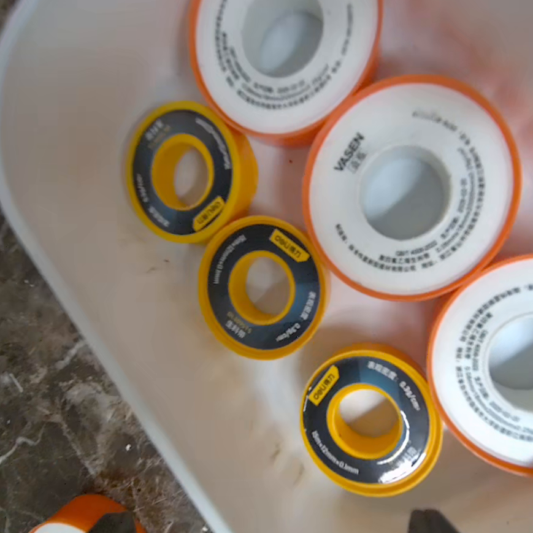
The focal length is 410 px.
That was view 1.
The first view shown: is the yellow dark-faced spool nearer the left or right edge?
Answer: left
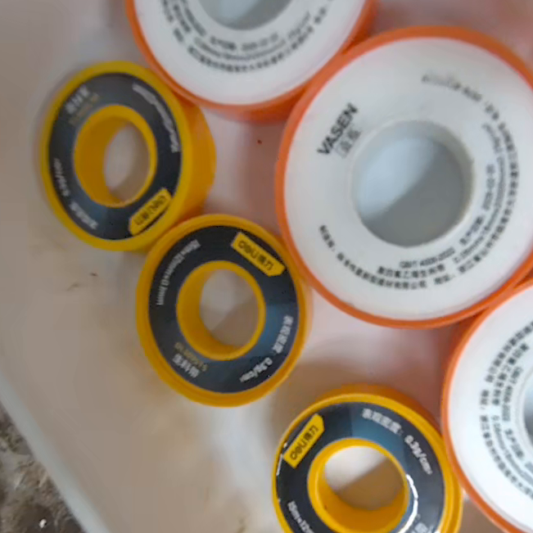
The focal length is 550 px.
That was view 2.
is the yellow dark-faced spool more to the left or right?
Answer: left
